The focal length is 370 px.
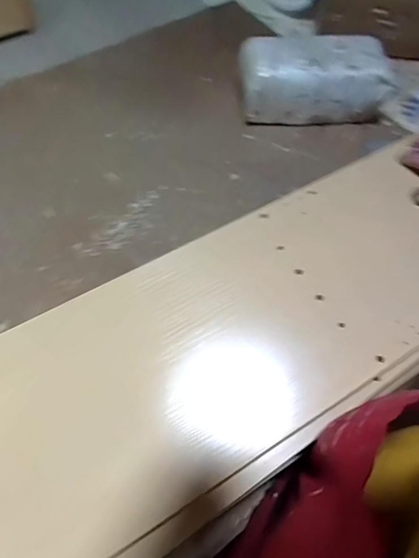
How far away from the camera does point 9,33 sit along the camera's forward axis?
0.760 m

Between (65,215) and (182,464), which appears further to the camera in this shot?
(65,215)

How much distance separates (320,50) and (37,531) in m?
0.724

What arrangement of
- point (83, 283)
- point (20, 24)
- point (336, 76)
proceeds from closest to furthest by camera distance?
point (83, 283)
point (336, 76)
point (20, 24)

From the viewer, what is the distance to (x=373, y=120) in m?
0.664

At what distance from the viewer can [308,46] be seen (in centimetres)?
61.1

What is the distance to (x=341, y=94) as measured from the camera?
0.606m

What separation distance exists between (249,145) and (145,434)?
0.501 metres

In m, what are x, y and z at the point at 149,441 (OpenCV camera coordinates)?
(-0.053, 0.145, 0.328)

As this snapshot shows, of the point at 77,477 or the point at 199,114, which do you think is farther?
the point at 199,114

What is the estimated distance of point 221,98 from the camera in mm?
649

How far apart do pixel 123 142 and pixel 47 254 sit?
26.7cm

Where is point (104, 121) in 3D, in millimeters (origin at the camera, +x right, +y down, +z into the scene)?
(-197, -294, 688)

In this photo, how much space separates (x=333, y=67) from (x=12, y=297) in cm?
59.3

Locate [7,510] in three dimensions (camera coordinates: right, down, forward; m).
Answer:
(-0.154, 0.177, 0.280)

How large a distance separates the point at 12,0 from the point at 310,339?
0.874 metres

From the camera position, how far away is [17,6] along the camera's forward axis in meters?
0.746

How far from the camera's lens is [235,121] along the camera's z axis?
0.639m

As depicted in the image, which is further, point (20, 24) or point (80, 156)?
point (20, 24)

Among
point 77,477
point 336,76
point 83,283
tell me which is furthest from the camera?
point 336,76

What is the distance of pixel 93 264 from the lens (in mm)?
535

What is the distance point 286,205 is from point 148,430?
26.2 centimetres

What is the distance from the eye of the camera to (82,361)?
32.9 centimetres
